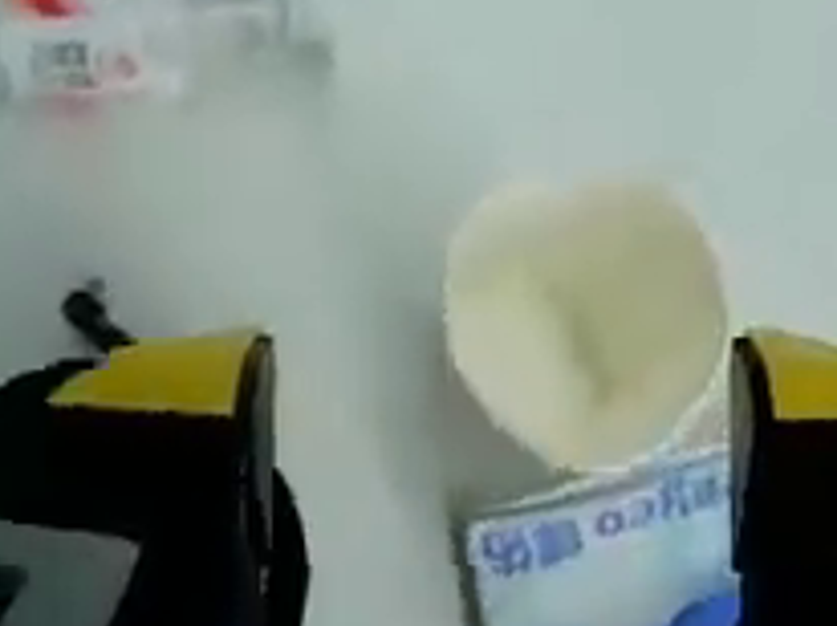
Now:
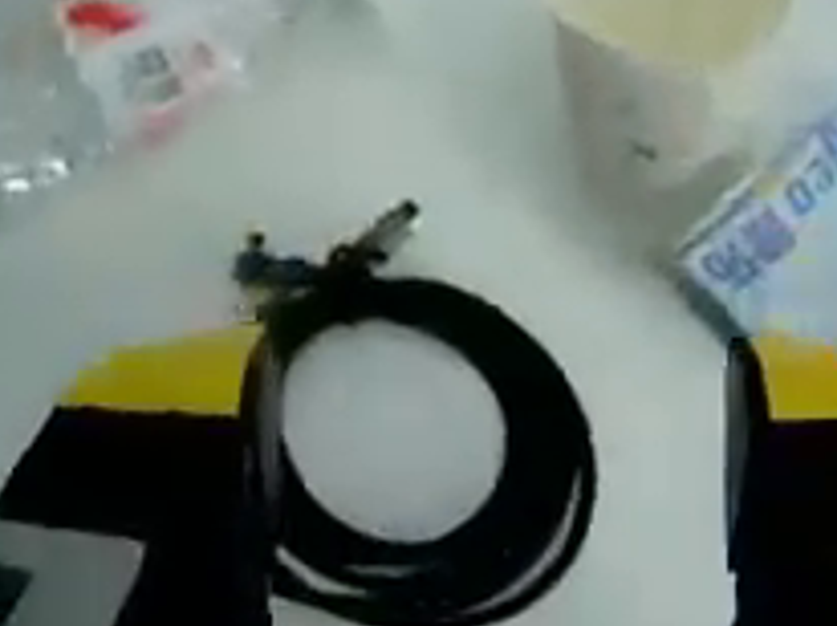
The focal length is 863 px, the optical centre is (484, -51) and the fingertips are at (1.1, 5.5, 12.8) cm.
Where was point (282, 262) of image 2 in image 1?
[111, 323]
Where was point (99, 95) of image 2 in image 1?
[8, 64]
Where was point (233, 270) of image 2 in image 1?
[66, 307]
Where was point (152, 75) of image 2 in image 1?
[66, 66]
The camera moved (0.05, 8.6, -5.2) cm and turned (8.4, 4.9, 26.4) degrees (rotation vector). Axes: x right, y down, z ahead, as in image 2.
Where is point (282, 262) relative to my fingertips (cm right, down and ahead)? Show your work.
Same point in image 1: (111, 323)
Lens distortion: too large to triangulate
Depth ≈ 24.4 cm
Right of the camera ≈ -6.1 cm
Down from the camera ≈ 9.5 cm
Offset = (right, down, depth) − fingertips = (-6.1, 9.5, 24.4) − (1.1, 5.5, 12.8) = (-7.2, 4.0, 11.6) cm
Would the fingertips close on that exact spot? no
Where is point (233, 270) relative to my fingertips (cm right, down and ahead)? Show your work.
Same point in image 1: (66, 307)
Lens distortion: too large to triangulate
Depth ≈ 24.7 cm
Right of the camera ≈ -7.8 cm
Down from the camera ≈ 10.0 cm
Offset = (right, down, depth) − fingertips = (-7.8, 10.0, 24.7) − (1.1, 5.5, 12.8) = (-8.9, 4.5, 11.9) cm
Would the fingertips close on that exact spot? no
